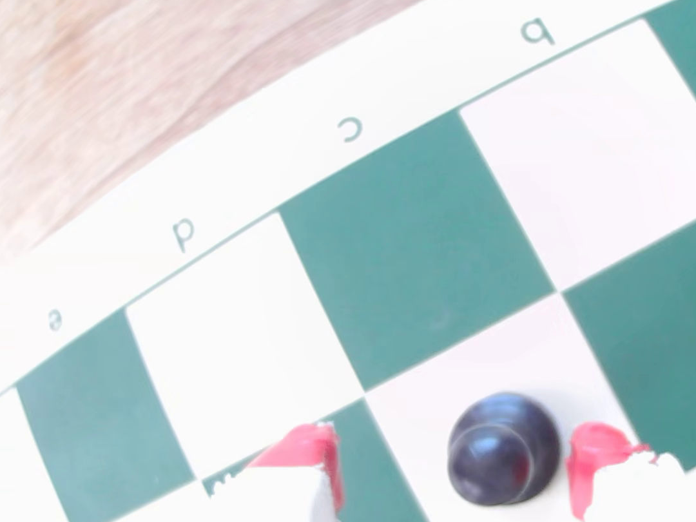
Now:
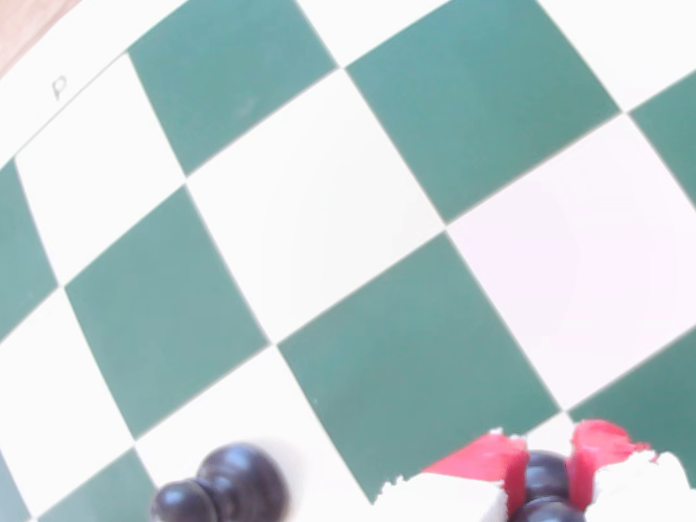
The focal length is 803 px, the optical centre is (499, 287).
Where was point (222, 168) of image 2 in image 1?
[409, 385]
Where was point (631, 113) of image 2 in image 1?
out of view
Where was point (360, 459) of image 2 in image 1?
out of view
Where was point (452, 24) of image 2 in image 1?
[684, 259]
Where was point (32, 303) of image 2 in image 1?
[158, 489]
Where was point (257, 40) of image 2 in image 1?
[454, 236]
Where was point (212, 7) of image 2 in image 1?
[392, 177]
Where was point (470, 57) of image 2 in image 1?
out of view
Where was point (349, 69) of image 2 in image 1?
[568, 295]
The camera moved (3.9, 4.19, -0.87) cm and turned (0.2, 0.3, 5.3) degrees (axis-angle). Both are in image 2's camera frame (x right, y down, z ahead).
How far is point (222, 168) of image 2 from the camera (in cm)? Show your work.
Same point in image 1: (409, 385)
Lens distortion: too large to triangulate
Depth by eye: about 14.3 cm
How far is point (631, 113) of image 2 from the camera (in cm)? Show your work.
Same point in image 1: out of view, so can't triangulate
Depth by eye: about 13.6 cm
